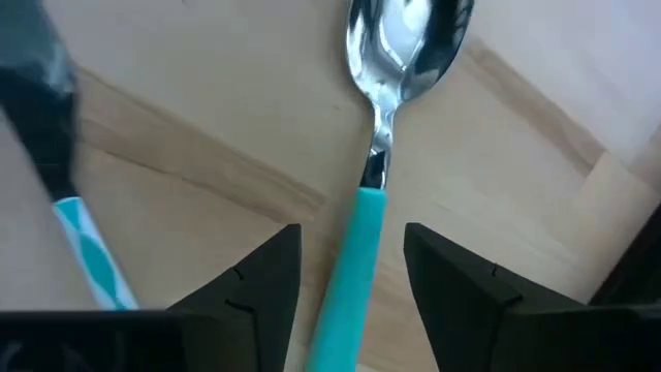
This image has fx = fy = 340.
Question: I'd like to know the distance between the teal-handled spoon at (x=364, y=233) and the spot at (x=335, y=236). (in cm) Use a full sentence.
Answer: Measured in 3D, the distance from the teal-handled spoon at (x=364, y=233) to the spot at (x=335, y=236) is 1.2 centimetres.

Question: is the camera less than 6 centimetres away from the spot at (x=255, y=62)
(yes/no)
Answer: no

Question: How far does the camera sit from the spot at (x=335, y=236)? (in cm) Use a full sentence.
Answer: In this image, the depth of the spot at (x=335, y=236) is roughly 12.3 centimetres.

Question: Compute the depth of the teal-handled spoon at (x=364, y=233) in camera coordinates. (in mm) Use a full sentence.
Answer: The distance from the camera to the teal-handled spoon at (x=364, y=233) is 117 millimetres.

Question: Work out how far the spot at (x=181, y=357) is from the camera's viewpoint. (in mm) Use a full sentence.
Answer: The spot at (x=181, y=357) lies at roughly 36 millimetres from the camera.

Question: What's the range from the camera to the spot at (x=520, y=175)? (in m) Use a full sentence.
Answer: Looking through the camera, the spot at (x=520, y=175) is about 0.134 metres away.

